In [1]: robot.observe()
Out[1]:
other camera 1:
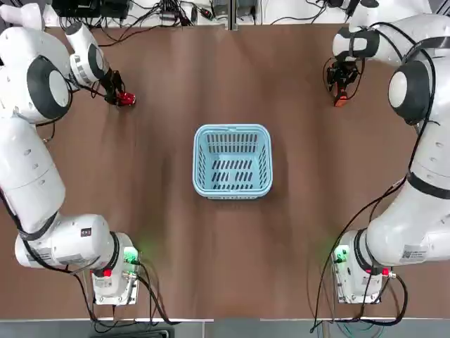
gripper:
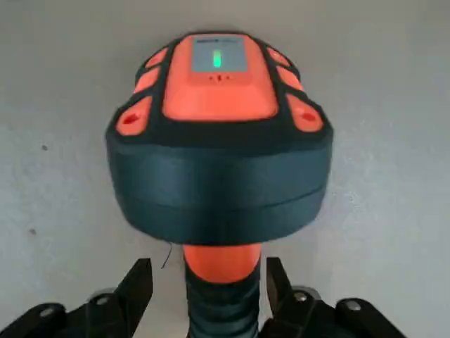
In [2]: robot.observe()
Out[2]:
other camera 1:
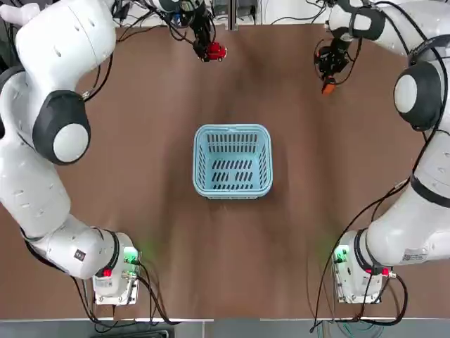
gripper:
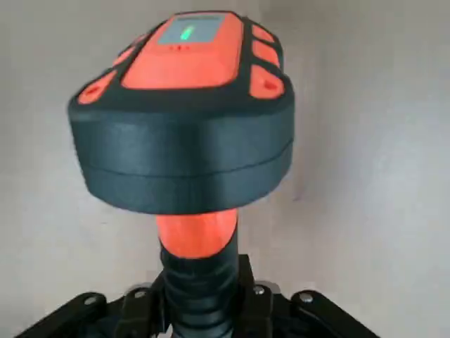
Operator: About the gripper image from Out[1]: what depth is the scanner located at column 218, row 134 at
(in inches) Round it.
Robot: 3 inches
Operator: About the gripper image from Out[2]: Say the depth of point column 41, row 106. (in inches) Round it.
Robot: 10 inches
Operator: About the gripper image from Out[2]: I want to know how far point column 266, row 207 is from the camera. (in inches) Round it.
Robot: 10 inches
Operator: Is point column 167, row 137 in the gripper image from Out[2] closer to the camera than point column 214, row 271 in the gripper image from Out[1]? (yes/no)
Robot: yes
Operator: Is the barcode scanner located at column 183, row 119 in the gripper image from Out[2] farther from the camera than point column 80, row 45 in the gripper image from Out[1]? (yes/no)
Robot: no
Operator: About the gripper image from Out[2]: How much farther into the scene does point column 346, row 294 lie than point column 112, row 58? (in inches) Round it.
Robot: 2 inches
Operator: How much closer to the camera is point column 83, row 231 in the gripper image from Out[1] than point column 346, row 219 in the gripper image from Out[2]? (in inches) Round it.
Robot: 3 inches
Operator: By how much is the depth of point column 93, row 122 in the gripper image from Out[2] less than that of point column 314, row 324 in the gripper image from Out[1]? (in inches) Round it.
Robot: 1 inch
